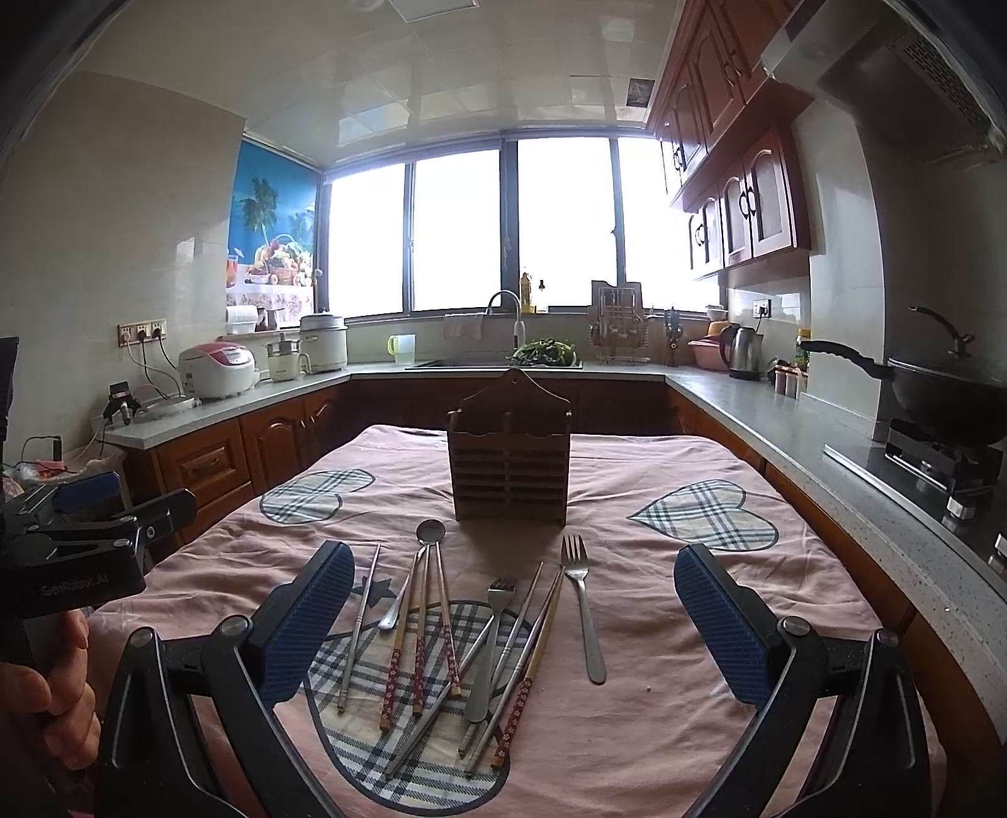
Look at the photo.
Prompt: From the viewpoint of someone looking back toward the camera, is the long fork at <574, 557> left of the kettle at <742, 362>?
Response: no

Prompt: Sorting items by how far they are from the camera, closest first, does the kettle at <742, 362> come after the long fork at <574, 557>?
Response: yes

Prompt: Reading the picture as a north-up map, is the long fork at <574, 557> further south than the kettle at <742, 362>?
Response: yes

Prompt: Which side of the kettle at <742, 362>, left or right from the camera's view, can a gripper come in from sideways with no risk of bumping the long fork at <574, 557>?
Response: right

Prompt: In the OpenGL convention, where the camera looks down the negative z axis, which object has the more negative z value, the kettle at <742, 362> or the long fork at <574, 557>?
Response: the kettle

